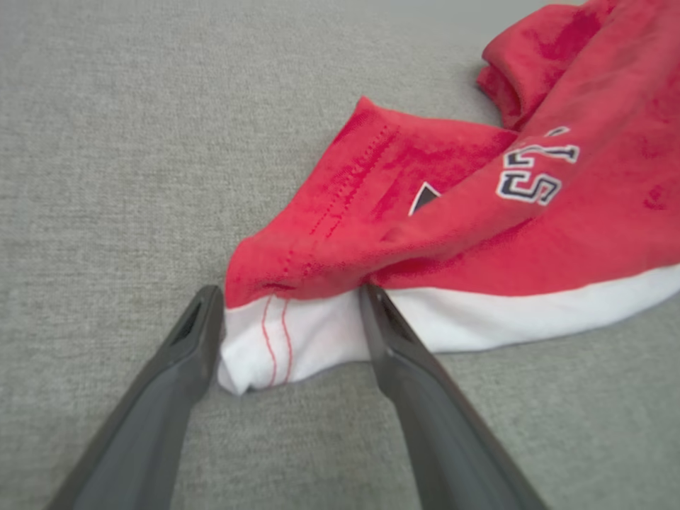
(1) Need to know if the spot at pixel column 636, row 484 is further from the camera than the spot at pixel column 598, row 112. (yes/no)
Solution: No.
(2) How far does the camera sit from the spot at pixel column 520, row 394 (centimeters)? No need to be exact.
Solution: 12
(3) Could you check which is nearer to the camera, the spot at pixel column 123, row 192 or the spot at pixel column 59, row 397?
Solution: spot at pixel column 59, row 397
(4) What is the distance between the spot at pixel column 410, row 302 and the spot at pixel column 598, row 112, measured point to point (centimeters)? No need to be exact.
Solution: 10
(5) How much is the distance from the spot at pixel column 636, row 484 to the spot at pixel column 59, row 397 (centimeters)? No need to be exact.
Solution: 17
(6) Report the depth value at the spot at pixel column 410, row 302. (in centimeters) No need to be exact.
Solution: 11
